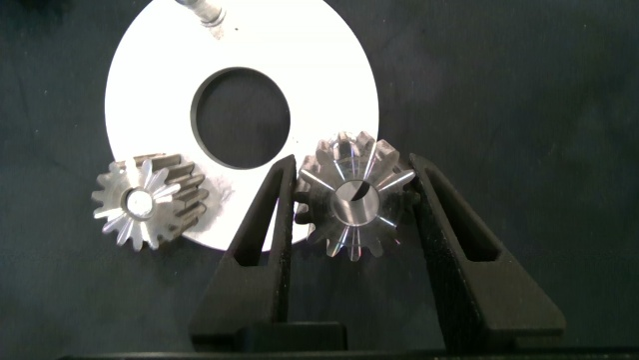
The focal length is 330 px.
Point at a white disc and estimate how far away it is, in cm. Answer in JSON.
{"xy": [287, 39], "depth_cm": 15.6}
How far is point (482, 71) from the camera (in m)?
0.160
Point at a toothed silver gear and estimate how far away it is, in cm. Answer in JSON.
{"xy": [150, 198], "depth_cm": 13.8}
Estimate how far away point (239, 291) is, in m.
0.070
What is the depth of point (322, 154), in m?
0.106
